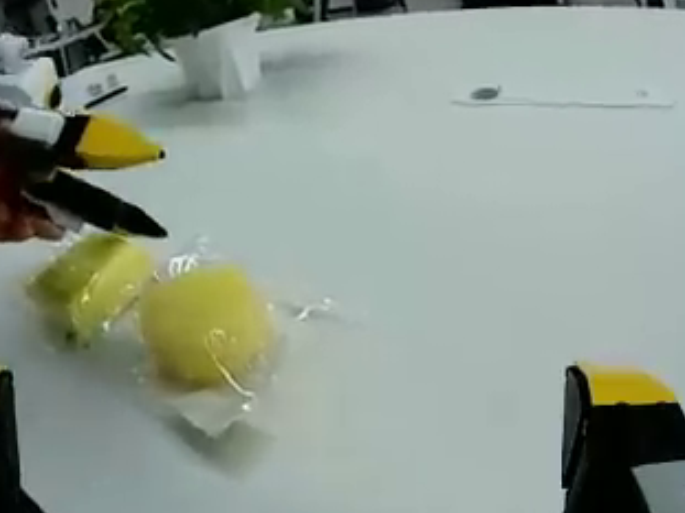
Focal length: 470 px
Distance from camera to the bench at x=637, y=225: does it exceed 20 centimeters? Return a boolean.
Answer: true
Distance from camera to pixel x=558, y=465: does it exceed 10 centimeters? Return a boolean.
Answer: true
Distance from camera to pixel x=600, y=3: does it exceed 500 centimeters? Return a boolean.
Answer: false
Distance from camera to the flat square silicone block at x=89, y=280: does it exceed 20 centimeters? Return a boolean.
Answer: true
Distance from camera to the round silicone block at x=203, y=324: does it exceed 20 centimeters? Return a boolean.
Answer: true
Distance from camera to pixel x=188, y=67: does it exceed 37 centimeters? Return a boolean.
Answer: true
